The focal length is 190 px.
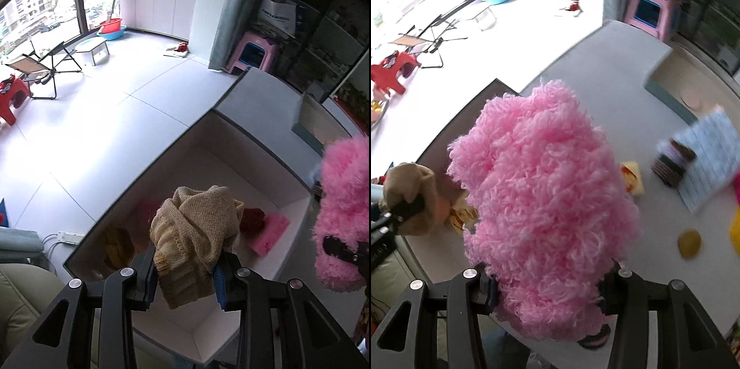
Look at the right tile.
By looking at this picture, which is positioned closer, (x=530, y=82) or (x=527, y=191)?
(x=527, y=191)

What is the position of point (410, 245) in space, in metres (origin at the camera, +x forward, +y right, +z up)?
(0.203, -0.210, -0.087)

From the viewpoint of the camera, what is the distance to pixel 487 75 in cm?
99.4

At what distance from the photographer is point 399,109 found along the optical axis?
3.568 ft

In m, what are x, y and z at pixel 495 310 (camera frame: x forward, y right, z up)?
(0.072, -0.028, -0.060)

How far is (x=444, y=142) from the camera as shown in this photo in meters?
0.24

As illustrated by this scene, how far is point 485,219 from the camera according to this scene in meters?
0.07

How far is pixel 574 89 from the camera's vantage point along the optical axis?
1.049 ft

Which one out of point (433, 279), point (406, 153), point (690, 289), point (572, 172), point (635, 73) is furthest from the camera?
point (406, 153)

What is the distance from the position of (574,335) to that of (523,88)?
0.38 m

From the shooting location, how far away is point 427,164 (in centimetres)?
24.5

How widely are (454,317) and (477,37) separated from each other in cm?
177.9

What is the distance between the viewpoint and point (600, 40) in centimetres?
33.9

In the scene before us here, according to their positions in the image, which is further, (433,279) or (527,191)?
(433,279)

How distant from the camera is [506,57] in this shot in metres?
1.01

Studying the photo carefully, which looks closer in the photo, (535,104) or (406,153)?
(535,104)

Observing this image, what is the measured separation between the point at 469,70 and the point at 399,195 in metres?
1.29

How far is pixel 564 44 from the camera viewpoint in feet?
3.20

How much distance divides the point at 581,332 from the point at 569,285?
0.04 metres

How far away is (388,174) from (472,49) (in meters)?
1.50

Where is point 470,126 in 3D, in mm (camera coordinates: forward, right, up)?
(266, -133, 93)

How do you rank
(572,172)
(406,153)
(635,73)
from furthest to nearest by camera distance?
(406,153) → (635,73) → (572,172)

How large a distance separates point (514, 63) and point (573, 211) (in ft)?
4.03
